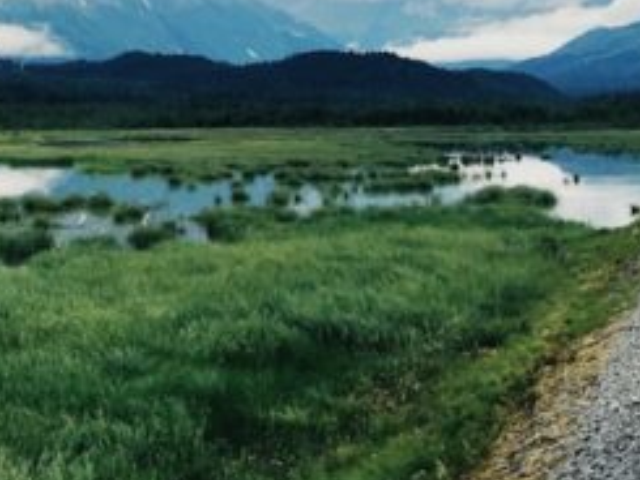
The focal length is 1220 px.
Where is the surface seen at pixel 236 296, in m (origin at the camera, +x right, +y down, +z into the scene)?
(-1.72, 1.12, 24.60)

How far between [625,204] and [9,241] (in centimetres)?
2679

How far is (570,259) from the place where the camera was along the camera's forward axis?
32328 mm

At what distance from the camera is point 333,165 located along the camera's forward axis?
7569 centimetres

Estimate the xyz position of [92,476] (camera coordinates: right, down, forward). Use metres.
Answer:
(-2.44, 2.52, 12.93)

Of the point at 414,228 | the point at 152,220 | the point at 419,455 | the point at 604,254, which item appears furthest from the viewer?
the point at 152,220

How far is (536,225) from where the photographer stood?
4004 cm

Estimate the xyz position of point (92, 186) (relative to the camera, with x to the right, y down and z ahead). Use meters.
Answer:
(-11.86, -2.79, 62.47)

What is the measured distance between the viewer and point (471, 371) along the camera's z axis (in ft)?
60.6

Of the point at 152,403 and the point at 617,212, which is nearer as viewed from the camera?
the point at 152,403

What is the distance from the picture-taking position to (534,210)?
45358 mm

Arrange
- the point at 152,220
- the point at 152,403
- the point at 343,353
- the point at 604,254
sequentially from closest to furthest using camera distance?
the point at 152,403 < the point at 343,353 < the point at 604,254 < the point at 152,220

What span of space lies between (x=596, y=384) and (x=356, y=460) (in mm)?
3026

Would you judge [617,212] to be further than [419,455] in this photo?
Yes

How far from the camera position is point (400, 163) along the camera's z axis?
79037mm

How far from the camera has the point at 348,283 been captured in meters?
26.0

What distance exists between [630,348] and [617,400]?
115 inches

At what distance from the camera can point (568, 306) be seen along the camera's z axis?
23533 millimetres

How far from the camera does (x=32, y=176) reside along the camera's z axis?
6957 centimetres

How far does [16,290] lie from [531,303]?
1084 cm

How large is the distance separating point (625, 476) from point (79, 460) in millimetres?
5885

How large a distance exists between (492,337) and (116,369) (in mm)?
7026

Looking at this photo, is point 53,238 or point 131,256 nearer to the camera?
point 131,256
